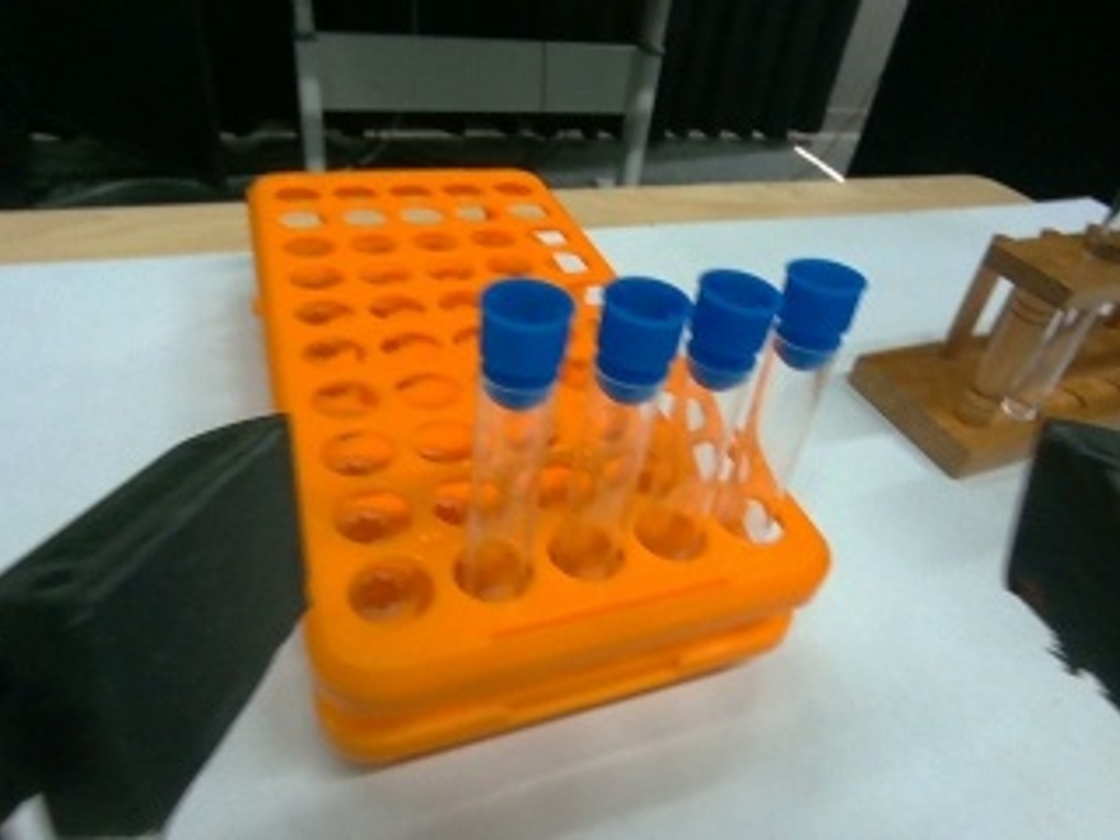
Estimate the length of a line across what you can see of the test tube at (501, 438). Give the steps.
True size ≈ 1.5 cm
Opposite edges: (472, 436), (549, 443)
Size in the image = √((549 − 472)² + (443 − 436)²) = 77 px
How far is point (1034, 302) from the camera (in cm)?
26.6
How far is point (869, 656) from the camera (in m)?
0.23
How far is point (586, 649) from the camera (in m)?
0.17
